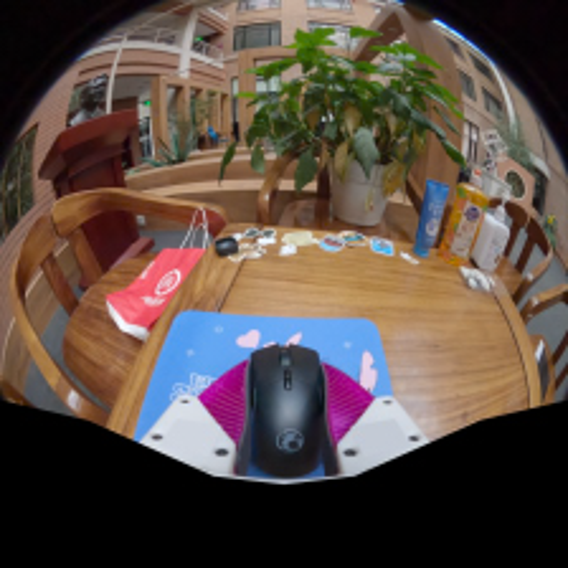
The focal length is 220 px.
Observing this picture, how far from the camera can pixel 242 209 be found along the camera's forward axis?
56.53 inches

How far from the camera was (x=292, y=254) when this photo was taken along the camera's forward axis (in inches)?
15.16

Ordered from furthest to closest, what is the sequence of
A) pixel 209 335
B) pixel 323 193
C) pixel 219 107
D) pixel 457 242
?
1. pixel 219 107
2. pixel 323 193
3. pixel 457 242
4. pixel 209 335

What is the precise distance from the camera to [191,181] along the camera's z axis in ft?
5.83

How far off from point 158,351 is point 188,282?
0.13 metres

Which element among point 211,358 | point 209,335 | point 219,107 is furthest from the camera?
point 219,107

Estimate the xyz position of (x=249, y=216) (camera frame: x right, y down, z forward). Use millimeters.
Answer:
(-236, -456, 1462)

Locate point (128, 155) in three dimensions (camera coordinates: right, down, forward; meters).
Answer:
(-3.943, -3.215, 3.762)

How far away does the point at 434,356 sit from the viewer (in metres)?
0.22

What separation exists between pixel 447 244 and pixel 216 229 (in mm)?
601

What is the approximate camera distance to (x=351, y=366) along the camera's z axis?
220 millimetres

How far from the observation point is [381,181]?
68.7cm

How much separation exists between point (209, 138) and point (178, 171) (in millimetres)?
4440

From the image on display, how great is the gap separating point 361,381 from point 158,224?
7.045 ft

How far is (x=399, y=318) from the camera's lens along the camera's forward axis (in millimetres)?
273

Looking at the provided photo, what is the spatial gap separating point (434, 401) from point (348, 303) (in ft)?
0.59

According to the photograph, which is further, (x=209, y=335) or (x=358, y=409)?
(x=209, y=335)

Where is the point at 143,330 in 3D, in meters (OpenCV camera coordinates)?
(-0.272, 0.092, 0.358)

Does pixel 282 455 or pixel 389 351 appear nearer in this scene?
pixel 282 455

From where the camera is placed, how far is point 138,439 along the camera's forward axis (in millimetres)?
135

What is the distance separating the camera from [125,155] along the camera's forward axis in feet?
12.13

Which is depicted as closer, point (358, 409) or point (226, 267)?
point (358, 409)

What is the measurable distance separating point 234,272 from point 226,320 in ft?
0.33
